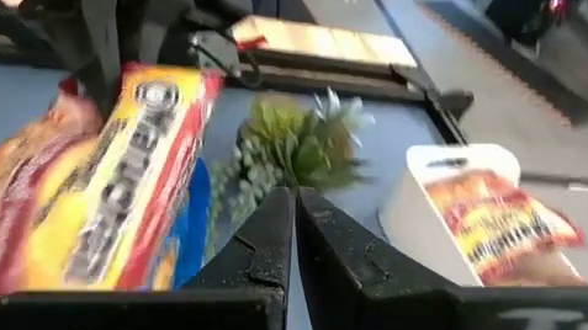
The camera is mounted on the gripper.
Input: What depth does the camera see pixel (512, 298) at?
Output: Its depth is about 3.7 cm.
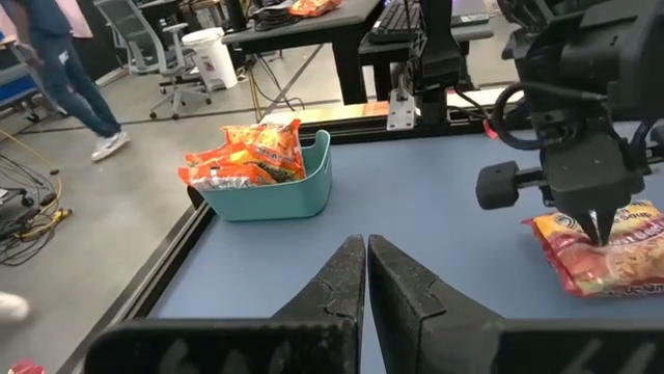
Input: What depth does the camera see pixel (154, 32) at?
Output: Its depth is about 311.4 cm.
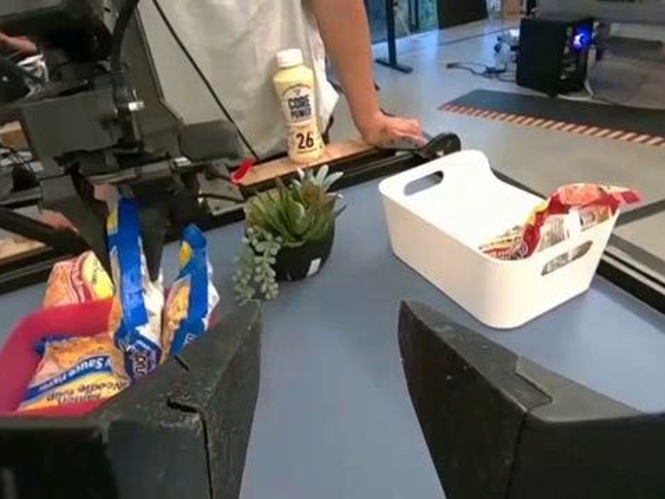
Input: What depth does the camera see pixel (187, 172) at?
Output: Its depth is about 31.1 cm.
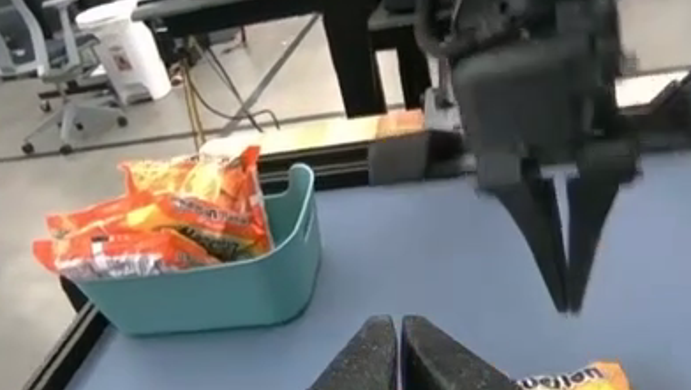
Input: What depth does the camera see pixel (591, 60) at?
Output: Its depth is about 20.2 cm.
